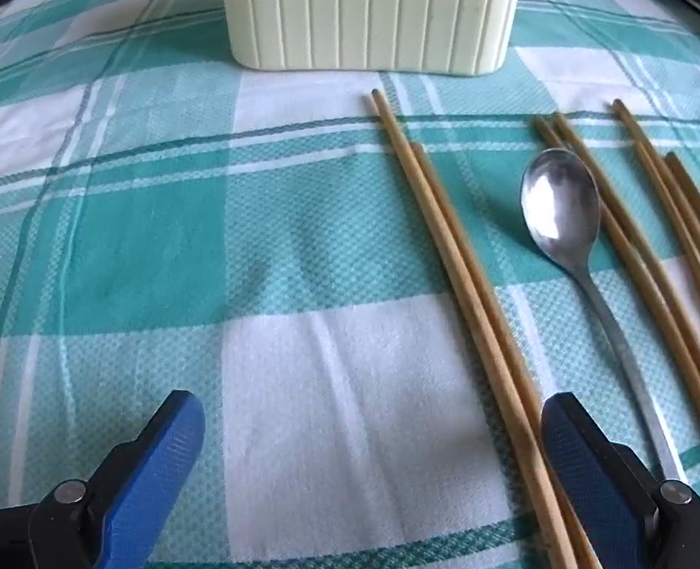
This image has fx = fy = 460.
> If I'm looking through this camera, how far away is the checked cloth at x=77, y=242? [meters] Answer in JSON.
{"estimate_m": 0.165}
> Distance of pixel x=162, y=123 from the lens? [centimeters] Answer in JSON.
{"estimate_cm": 20.7}
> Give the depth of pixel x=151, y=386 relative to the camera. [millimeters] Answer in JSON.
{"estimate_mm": 132}
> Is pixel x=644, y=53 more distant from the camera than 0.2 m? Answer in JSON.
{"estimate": true}
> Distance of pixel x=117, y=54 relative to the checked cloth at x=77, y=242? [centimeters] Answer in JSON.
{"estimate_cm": 17.5}
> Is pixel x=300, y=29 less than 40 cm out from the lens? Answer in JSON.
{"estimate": true}
